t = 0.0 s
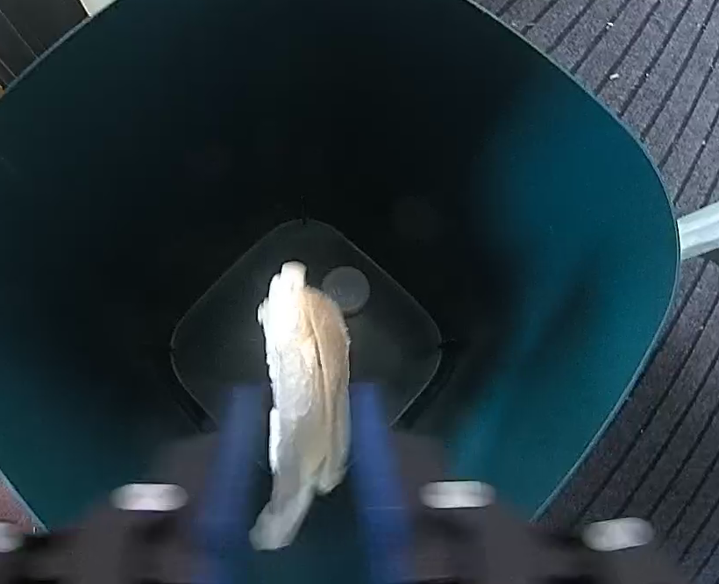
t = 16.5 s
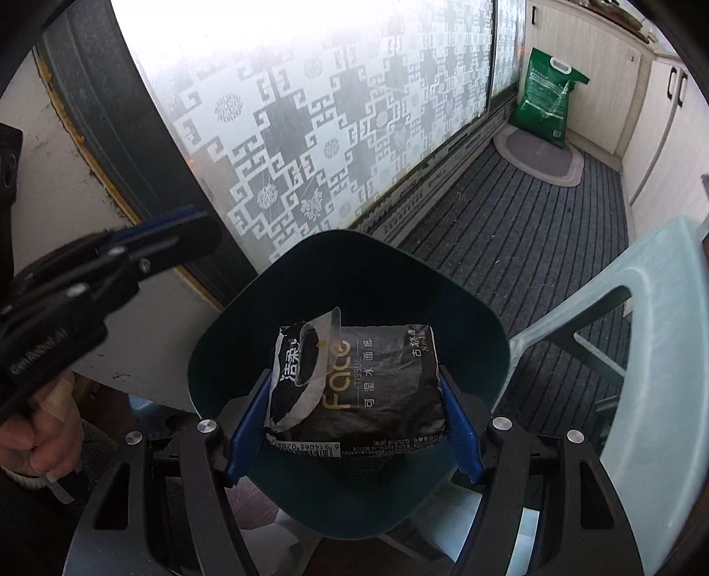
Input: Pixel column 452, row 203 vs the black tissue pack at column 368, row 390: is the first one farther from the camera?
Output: yes
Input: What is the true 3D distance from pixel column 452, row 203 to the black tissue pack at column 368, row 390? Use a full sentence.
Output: The 3D distance between pixel column 452, row 203 and the black tissue pack at column 368, row 390 comes to 66.1 centimeters.
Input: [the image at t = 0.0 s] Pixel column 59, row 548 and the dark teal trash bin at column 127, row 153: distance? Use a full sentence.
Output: The dark teal trash bin at column 127, row 153 lies at a distance from pixel column 59, row 548 of about 20.8 centimeters.
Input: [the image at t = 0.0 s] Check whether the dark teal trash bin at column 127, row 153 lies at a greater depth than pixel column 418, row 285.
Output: no
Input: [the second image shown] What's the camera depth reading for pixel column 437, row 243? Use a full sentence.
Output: Measured from the camera, pixel column 437, row 243 is 59.1 centimeters away.
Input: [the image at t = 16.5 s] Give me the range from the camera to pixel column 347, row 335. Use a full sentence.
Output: The camera sees pixel column 347, row 335 at a depth of 11.3 centimeters.
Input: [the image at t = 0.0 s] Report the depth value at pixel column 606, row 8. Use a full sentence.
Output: The image puts pixel column 606, row 8 at a depth of 51.4 centimeters.
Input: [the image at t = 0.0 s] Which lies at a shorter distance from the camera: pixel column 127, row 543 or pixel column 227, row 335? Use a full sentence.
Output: Comparing pixel column 127, row 543 and pixel column 227, row 335, the smaller distance from the camera belongs to pixel column 127, row 543.
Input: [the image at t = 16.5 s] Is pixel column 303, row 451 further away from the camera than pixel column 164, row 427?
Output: no
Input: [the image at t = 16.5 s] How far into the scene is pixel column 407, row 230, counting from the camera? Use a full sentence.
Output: In camera coordinates, pixel column 407, row 230 has a depth of 59.7 centimeters.
